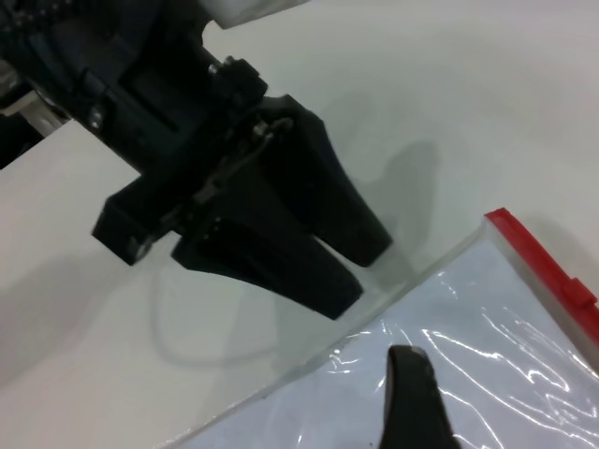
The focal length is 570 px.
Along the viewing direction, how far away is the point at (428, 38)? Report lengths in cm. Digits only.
43.2
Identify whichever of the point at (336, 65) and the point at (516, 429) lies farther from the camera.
point at (336, 65)
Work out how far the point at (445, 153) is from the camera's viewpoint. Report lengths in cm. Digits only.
34.1
